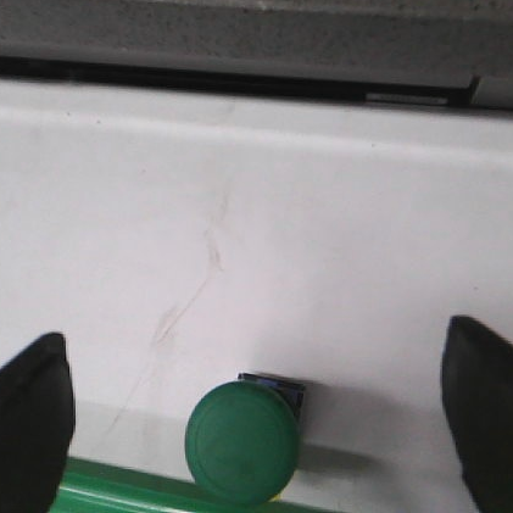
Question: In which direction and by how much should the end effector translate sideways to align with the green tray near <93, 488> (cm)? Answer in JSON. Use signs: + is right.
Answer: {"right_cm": -6.8}

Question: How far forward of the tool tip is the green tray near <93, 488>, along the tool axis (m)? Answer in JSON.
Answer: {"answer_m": 0.092}

